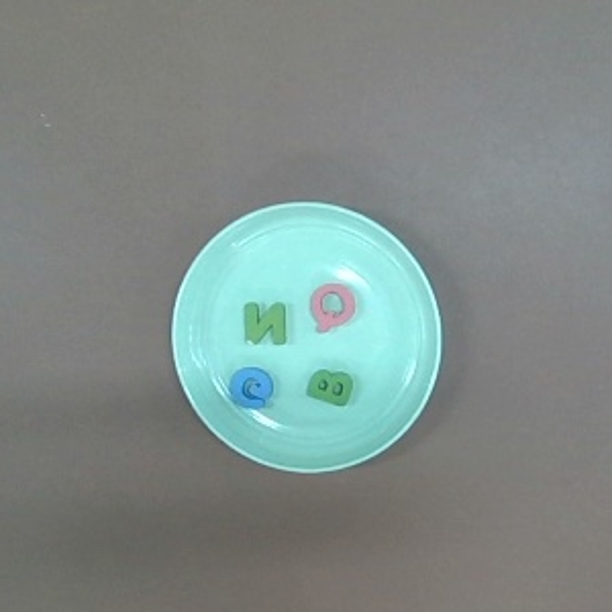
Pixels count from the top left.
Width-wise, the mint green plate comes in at 19.8 cm.
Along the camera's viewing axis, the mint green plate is 59.6 cm out.
